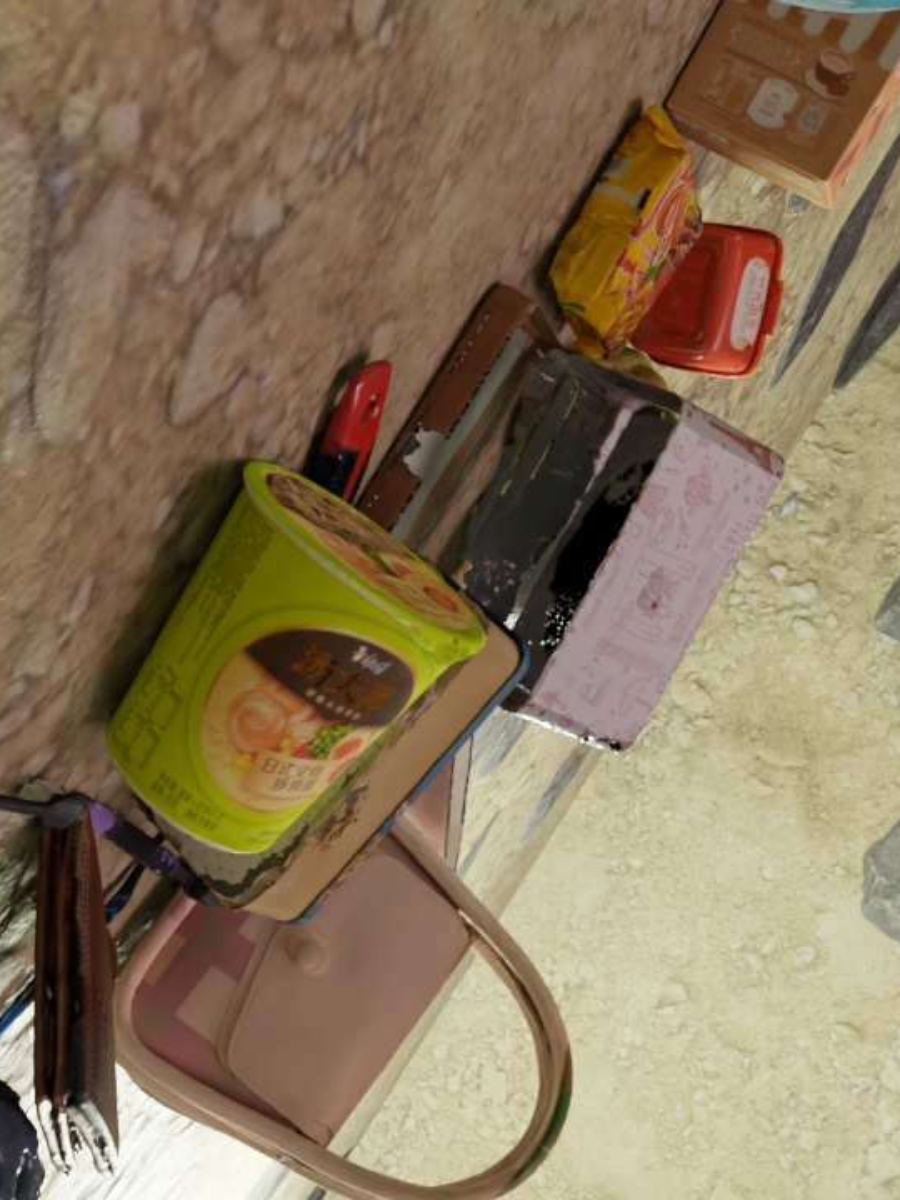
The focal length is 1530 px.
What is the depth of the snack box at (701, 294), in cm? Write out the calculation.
Opposite edges: (766, 230), (683, 370)
Actual size ≈ 9.8 cm
Apparent size = sqrt((766 - 683)^2 + (370 - 230)^2) = 163 px
Distance from the camera = focal length * actual size / apparent size = 1530 * 9.8 / 163 = 92.0 cm
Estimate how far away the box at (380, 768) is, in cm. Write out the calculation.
Opposite edges: (167, 844), (520, 660)
Actual size ≈ 17.5 cm
Apparent size = sqrt((520 - 167)^2 + (844 - 660)^2) = 398 px
Distance from the camera = focal length * actual size / apparent size = 1530 * 17.5 / 398 = 67.3 cm
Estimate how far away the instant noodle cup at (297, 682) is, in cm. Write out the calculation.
Opposite edges: (381, 528), (168, 823)
Actual size ≈ 14.0 cm
Apparent size = sqrt((381 - 168)^2 + (823 - 528)^2) = 364 px
Distance from the camera = focal length * actual size / apparent size = 1530 * 14.0 / 364 = 58.8 cm
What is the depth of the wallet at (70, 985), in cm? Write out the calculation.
Opposite edges: (68, 797), (68, 1171)
Actual size ≈ 14.8 cm
Apparent size = 1171 - 797 = 374 px
Distance from the camera = focal length * actual size / apparent size = 1530 * 14.8 / 374 = 60.5 cm
